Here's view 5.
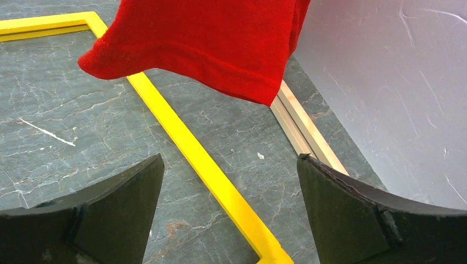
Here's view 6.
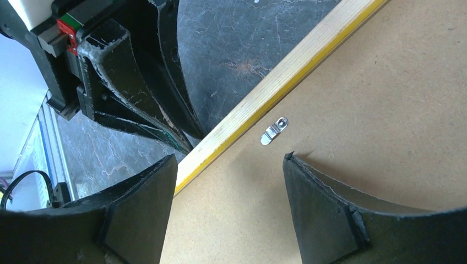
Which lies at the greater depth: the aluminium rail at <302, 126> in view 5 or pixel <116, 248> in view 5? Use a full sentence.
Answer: From the camera's viewpoint, the farther of the aluminium rail at <302, 126> in view 5 and pixel <116, 248> in view 5 is the aluminium rail at <302, 126> in view 5.
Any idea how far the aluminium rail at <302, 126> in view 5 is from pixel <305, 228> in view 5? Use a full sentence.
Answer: The aluminium rail at <302, 126> in view 5 and pixel <305, 228> in view 5 sit about 11.1 cm from each other.
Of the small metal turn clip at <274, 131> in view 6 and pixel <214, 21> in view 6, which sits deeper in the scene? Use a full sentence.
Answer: Checking the small metal turn clip at <274, 131> in view 6 against pixel <214, 21> in view 6, the farther from the camera turns out to be pixel <214, 21> in view 6.
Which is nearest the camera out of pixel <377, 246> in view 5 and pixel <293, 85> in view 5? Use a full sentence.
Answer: Comparing pixel <377, 246> in view 5 and pixel <293, 85> in view 5, the smaller distance from the camera belongs to pixel <377, 246> in view 5.
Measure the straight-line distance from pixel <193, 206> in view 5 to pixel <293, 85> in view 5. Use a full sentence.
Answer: Between pixel <193, 206> in view 5 and pixel <293, 85> in view 5, the distance is 25.6 cm.
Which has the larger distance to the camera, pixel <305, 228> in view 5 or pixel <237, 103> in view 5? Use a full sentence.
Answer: When pixel <305, 228> in view 5 and pixel <237, 103> in view 5 are compared by camera distance, the farther is pixel <237, 103> in view 5.
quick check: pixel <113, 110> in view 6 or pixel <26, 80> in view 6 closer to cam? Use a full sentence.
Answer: Between pixel <26, 80> in view 6 and pixel <113, 110> in view 6, the nearer to the camera turns out to be pixel <113, 110> in view 6.
